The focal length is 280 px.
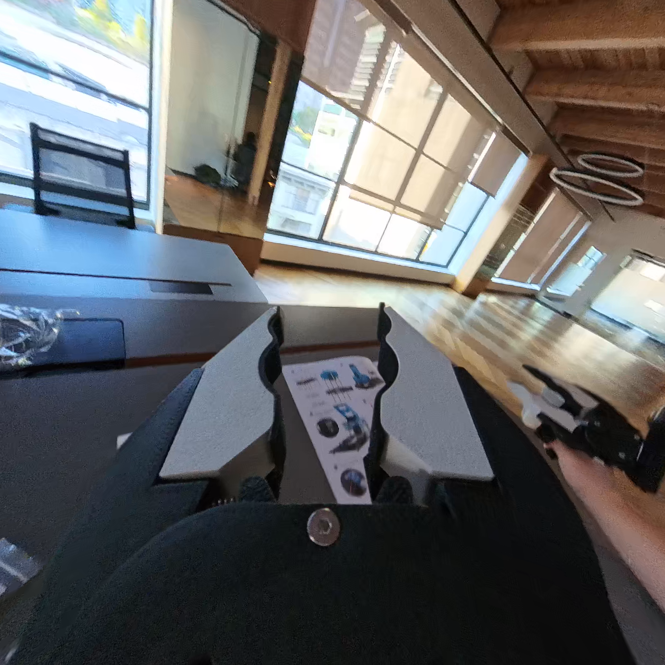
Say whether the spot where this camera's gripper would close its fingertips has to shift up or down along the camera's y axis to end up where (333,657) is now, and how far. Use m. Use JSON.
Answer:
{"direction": "down", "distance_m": 0.058}

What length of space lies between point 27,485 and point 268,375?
295 mm

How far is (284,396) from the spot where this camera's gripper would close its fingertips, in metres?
0.302

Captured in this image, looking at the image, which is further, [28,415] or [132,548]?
[28,415]

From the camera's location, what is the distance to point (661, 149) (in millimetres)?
4200

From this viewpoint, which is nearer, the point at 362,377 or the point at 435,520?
the point at 435,520

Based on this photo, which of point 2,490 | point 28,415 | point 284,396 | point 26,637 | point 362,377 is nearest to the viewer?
point 26,637

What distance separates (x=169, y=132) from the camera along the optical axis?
214.1 cm

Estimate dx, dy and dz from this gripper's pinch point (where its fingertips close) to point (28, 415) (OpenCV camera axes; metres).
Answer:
(-0.305, 0.098, 0.128)

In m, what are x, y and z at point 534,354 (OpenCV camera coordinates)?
(3.299, 0.364, 4.547)

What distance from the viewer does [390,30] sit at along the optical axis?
9.643ft

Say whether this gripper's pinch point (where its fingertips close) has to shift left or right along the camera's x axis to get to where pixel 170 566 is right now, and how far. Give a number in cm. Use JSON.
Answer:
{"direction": "left", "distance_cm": 2.6}

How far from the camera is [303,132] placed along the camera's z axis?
3222 millimetres

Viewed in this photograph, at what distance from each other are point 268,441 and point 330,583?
0.033 metres

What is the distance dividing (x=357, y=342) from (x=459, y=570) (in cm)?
59.9

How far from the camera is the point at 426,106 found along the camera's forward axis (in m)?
3.790

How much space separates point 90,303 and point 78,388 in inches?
7.24

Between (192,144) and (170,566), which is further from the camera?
(192,144)

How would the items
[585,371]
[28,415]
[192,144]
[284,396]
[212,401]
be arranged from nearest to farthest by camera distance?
[212,401] < [28,415] < [284,396] < [192,144] < [585,371]

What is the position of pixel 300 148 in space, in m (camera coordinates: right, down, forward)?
(-0.385, -2.182, 3.313)

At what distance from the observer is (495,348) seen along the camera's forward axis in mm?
4142

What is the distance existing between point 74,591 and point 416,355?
3.74 inches

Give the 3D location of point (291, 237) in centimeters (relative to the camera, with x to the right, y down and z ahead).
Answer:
(-58.8, -135.0, 396.1)

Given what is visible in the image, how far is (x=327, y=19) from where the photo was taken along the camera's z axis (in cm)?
267.2

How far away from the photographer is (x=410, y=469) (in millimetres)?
66

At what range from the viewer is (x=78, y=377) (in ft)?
1.095

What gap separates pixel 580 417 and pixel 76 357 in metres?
0.701
